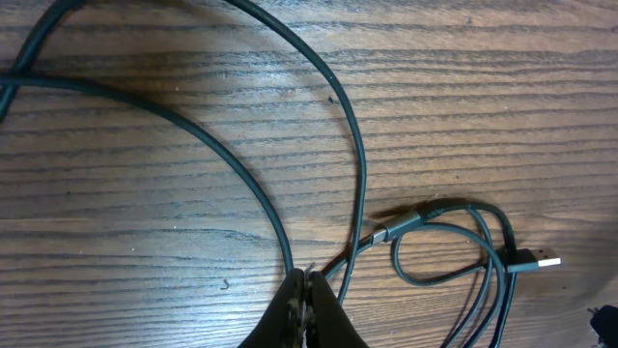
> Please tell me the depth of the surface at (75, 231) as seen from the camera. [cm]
about 12.3 centimeters
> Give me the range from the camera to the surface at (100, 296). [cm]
about 13.5 centimeters
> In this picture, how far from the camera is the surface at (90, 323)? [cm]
about 13.7 centimeters
